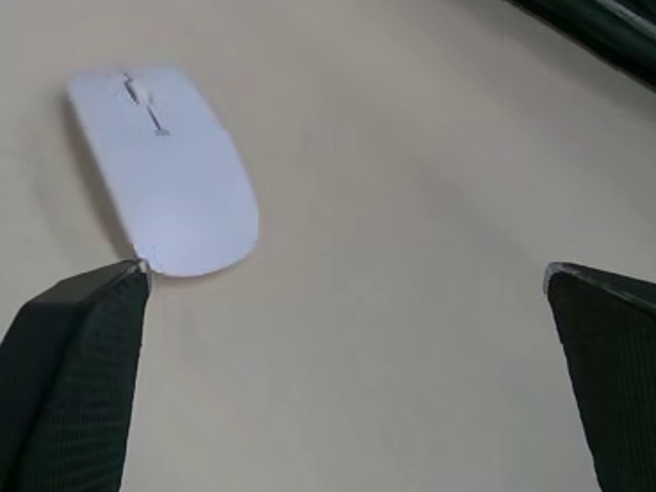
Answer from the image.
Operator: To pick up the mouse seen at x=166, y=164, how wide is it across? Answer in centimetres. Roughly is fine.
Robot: 5 cm
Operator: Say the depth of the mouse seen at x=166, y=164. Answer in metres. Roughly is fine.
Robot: 0.28 m
